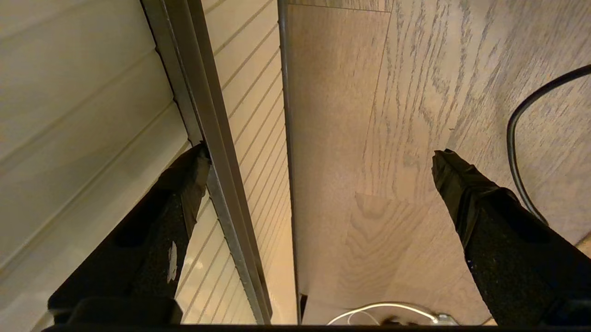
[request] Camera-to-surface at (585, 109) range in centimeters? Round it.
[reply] 33 cm
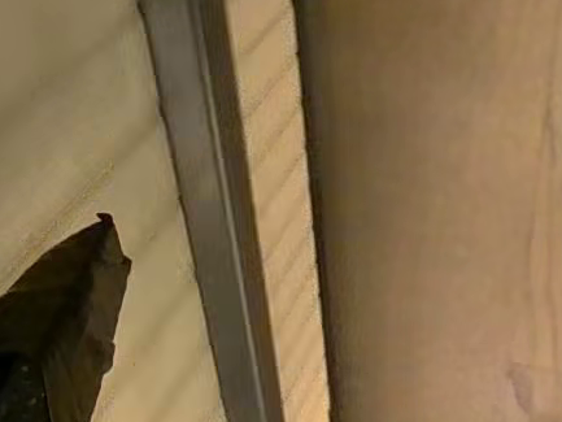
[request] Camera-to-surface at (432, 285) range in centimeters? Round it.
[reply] 53 cm
